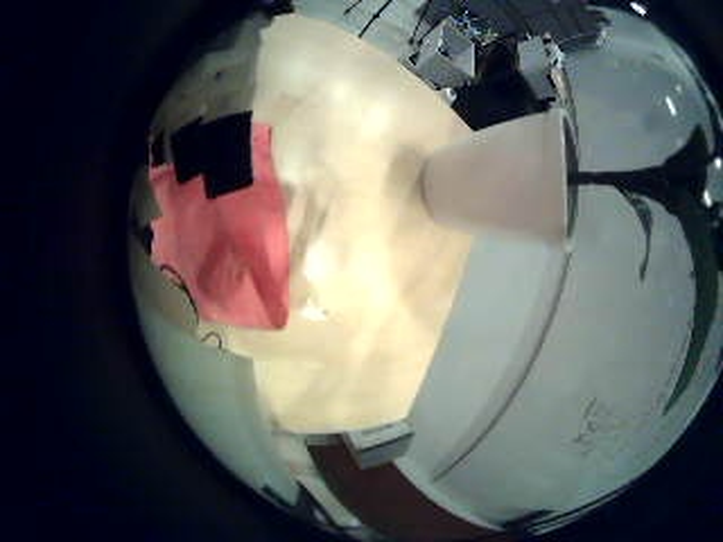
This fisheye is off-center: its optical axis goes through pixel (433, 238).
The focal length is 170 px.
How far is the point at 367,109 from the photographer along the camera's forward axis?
196mm

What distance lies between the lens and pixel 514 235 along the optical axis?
197mm

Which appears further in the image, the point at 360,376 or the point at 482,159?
the point at 360,376

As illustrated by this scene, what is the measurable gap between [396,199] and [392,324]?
21.1 cm

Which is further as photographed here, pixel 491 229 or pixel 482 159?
pixel 491 229

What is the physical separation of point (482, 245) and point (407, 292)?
637mm

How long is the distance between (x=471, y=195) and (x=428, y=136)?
15.3 cm

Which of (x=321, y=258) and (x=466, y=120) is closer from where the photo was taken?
(x=321, y=258)

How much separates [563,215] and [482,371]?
84.5 cm

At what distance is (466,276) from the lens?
2.829 ft

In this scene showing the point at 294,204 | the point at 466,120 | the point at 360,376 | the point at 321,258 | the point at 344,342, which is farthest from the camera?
the point at 466,120

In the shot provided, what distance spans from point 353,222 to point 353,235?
0.060 ft

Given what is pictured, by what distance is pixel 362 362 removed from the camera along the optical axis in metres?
0.244

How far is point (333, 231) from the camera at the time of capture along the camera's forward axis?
19.9 cm

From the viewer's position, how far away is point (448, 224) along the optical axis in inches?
10.79

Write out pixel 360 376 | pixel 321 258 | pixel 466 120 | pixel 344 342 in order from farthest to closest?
pixel 466 120 > pixel 360 376 > pixel 344 342 > pixel 321 258

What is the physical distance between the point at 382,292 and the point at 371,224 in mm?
109

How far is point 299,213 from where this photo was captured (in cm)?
16.9

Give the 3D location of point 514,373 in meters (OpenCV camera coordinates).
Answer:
(0.347, 0.585, 0.564)

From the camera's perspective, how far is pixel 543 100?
26.36 inches

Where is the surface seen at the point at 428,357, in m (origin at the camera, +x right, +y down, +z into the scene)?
(-0.014, 0.280, 0.347)

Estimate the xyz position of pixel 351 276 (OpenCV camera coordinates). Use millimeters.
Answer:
(-116, 54, 222)

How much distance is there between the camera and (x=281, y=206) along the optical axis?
0.454 feet
